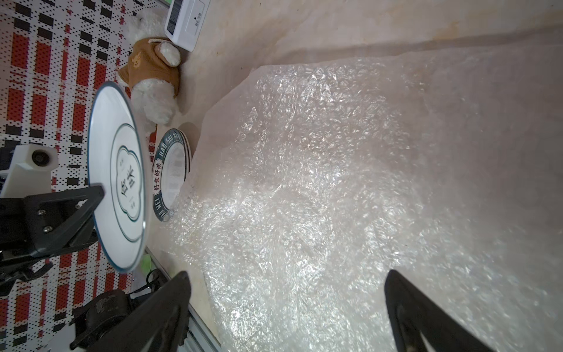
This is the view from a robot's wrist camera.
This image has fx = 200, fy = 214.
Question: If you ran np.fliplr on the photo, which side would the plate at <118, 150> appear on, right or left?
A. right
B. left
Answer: A

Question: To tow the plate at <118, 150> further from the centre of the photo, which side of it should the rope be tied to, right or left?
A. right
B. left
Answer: B

